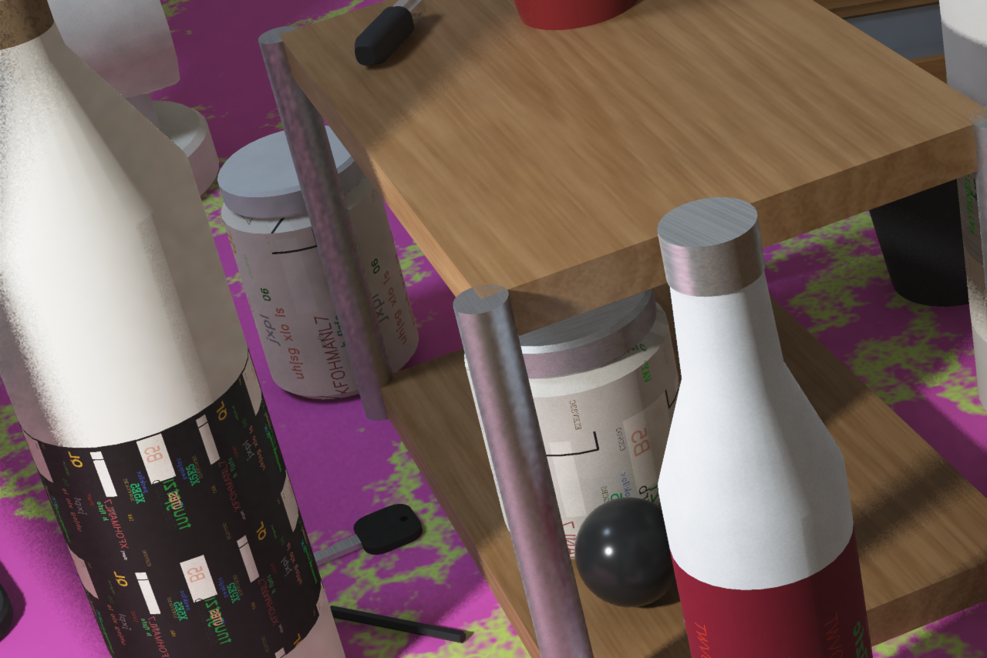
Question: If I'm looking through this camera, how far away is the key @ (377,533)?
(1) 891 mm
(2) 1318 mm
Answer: (1) 891 mm

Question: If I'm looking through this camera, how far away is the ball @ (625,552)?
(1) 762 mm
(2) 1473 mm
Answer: (1) 762 mm

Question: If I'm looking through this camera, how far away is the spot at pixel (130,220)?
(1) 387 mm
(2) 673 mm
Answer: (2) 673 mm

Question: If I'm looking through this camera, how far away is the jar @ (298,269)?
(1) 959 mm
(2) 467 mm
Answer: (1) 959 mm

